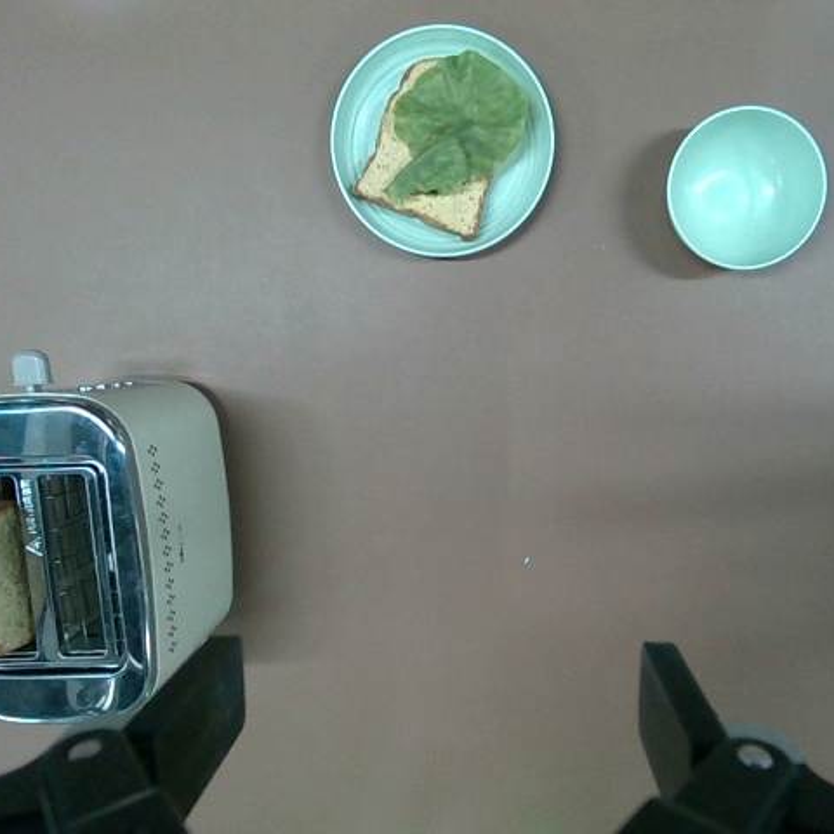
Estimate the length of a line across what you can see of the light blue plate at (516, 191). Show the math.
Physical size ≈ 20.1 cm
Edge pixels: (330, 140), (555, 140)
Size in the image = 555 − 330 = 225 px
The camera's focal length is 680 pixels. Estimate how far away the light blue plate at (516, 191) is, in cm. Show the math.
Depth = focal length × physical size ÷ size in the image = 680 × 20.1 ÷ 225 = 60.7 cm
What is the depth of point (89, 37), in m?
0.612
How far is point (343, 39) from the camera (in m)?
0.609
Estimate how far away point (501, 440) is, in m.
0.652
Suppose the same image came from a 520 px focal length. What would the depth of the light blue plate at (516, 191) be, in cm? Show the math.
Depth = focal length × physical size ÷ size in the image = 520 × 20.1 ÷ 225 = 46.5 cm
